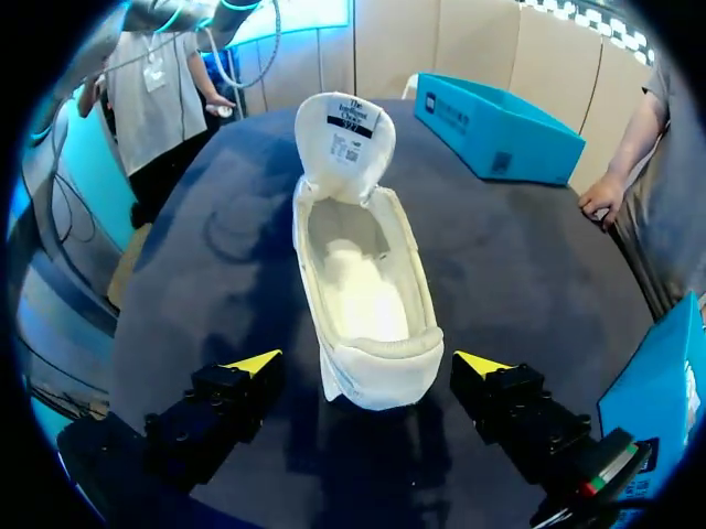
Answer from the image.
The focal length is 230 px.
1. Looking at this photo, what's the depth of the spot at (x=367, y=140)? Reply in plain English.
Close to 0.142 meters.
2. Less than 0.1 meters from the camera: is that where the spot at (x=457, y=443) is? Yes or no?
No
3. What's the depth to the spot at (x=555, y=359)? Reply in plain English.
Its depth is about 0.183 meters.
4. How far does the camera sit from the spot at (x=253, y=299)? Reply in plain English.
Roughly 0.227 meters.
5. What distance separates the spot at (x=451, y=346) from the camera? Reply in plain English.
I'd say 0.202 meters.
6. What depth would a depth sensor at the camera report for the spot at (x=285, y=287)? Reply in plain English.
0.237 meters from the camera.
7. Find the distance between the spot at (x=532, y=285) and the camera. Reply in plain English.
It's about 0.238 meters away.
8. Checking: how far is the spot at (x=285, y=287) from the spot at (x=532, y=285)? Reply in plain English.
Close to 0.293 meters.
